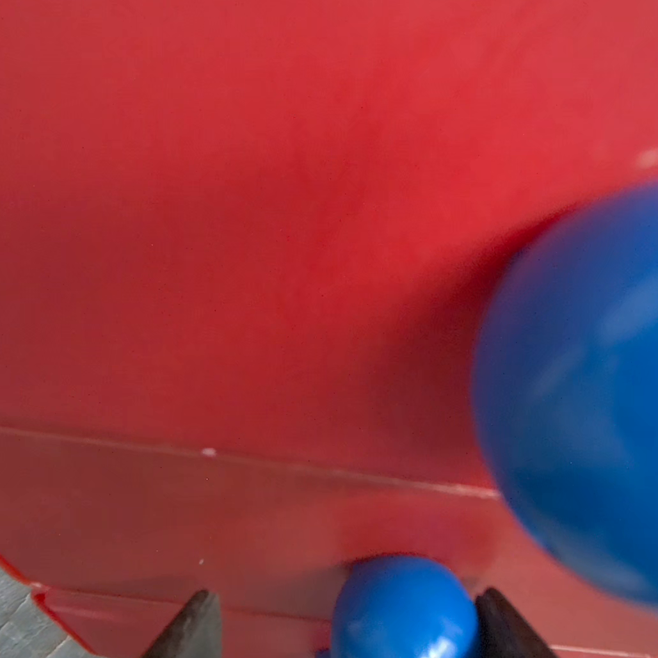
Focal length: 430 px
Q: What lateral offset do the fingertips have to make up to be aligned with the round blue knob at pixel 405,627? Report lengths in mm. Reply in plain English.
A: Centering the tool tip on the round blue knob at pixel 405,627 calls for a sideways translation of 11 mm to the right.
